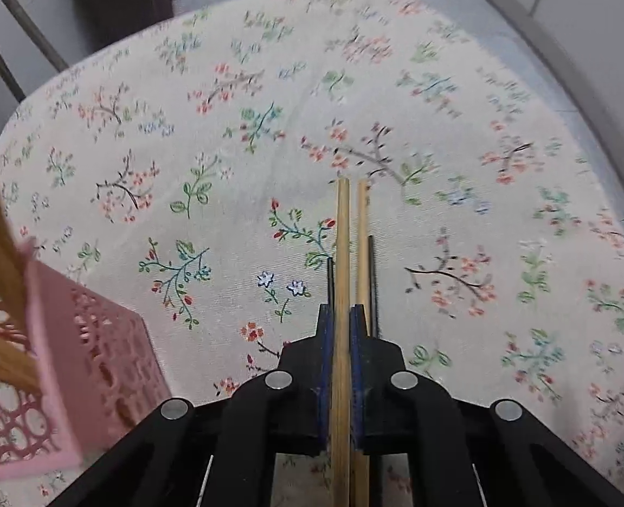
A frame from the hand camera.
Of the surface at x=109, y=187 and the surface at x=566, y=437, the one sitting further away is the surface at x=109, y=187.
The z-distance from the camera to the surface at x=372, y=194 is 197 mm.
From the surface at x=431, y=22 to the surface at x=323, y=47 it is 124 mm.
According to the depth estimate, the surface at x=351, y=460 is 131 mm from the camera.
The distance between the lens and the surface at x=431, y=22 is 256 mm.
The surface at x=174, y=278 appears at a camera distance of 184 mm.
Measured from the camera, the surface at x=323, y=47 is 237 mm away.
